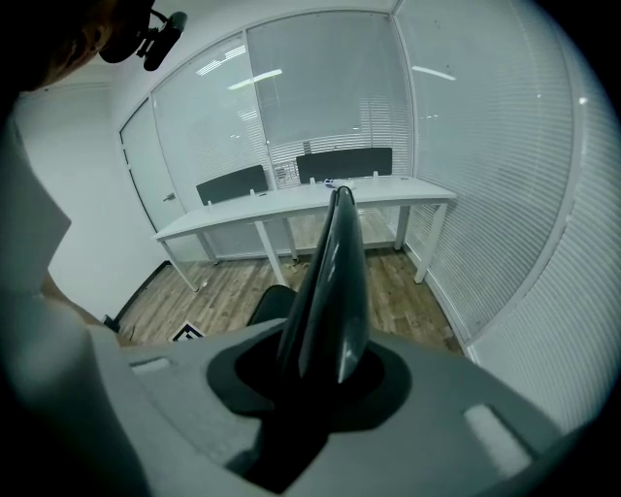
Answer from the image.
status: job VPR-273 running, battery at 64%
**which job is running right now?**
job VPR-273

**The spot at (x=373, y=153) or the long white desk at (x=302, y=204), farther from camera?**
The spot at (x=373, y=153).

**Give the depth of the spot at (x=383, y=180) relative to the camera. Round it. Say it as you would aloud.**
One hundred one centimetres.

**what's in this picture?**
a fisheye view of a small office with a white desk against glass walls with blinds, a wood-look floor, and a dark gripper in the foreground.

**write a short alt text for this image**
a wide-angle gripper camera view of a white desk in a glass-walled office.

